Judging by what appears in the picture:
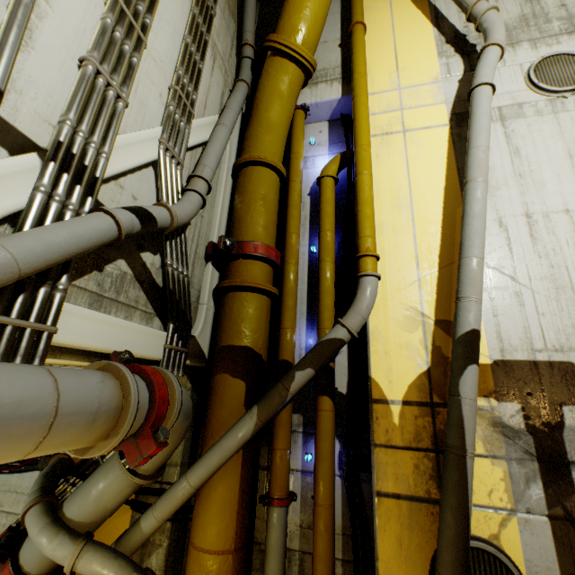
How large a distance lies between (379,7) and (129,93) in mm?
5764

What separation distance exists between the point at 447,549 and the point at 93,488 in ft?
11.7

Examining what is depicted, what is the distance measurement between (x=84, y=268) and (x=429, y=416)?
377 cm

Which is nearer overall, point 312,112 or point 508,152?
point 508,152

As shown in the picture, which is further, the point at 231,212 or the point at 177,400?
the point at 231,212

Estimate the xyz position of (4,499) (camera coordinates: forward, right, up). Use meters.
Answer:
(4.13, -4.07, -3.04)

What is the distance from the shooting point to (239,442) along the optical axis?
3270mm

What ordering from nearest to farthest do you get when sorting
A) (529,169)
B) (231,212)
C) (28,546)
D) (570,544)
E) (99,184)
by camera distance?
(99,184)
(570,544)
(28,546)
(529,169)
(231,212)

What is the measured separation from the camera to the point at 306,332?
14.3 ft

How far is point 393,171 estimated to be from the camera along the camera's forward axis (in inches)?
173

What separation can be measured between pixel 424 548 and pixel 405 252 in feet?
10.8

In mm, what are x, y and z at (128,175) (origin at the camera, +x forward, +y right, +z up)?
(2898, -1599, 1128)

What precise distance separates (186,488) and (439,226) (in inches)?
177

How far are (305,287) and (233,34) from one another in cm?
516

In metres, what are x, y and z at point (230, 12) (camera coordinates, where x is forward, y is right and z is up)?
(5.47, -1.09, 5.24)

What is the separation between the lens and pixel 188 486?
10.6 feet

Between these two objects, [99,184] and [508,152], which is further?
[508,152]

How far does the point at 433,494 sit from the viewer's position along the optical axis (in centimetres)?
300

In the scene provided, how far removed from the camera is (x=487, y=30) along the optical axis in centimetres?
416

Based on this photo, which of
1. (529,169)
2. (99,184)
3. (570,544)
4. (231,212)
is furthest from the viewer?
(231,212)

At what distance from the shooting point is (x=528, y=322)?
10.9 ft

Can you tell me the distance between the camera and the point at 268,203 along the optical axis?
461cm

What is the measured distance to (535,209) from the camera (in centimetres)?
371
